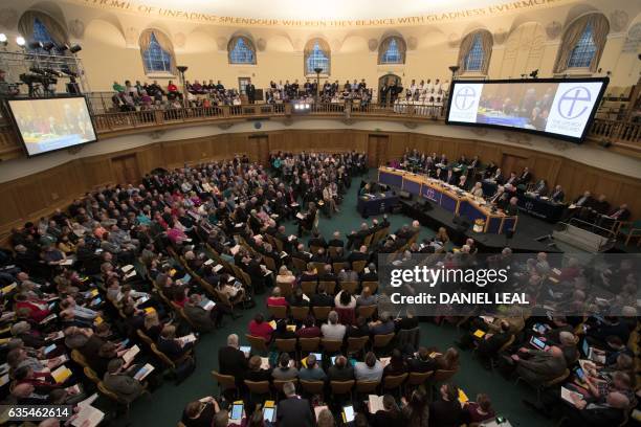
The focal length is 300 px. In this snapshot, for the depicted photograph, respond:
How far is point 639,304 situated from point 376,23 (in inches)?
770

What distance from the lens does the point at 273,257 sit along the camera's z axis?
8.41m

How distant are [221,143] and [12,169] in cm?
999

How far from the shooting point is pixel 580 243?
9.78 metres

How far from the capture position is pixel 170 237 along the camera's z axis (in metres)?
9.20

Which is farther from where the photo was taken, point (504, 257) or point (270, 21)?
point (270, 21)

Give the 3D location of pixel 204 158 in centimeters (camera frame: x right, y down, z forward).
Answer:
(-687, -327, 1805)

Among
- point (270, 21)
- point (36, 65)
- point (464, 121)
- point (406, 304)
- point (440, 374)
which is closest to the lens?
point (440, 374)

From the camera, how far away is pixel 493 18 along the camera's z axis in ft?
53.6

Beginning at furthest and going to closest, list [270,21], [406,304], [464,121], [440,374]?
1. [270,21]
2. [464,121]
3. [406,304]
4. [440,374]

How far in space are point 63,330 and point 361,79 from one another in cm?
2131

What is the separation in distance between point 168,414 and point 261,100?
57.7ft

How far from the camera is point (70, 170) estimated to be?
12250mm

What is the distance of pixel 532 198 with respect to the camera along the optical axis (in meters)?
12.3

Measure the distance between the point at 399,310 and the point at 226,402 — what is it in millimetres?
3928

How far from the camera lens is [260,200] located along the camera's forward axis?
39.4 feet

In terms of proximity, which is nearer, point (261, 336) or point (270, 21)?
point (261, 336)

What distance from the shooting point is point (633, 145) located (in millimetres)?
9516

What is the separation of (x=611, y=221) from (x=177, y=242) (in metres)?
14.5

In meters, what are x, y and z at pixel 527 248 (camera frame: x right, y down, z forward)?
(6.58, 1.12, 9.67)

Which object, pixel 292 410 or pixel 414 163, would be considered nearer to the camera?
pixel 292 410

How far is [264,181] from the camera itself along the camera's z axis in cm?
1448

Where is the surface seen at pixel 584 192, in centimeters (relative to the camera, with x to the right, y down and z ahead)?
(1052, -85, 1209)
